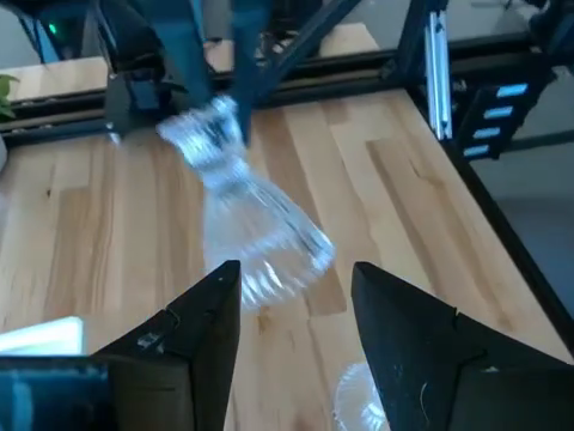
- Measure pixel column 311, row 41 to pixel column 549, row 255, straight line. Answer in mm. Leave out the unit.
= 544
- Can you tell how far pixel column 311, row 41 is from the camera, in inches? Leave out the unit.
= 18.9
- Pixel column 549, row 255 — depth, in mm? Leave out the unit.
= 684
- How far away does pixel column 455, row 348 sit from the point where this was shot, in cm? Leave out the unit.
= 6.3
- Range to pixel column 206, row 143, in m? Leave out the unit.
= 0.178
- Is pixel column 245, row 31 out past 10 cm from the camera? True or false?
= true
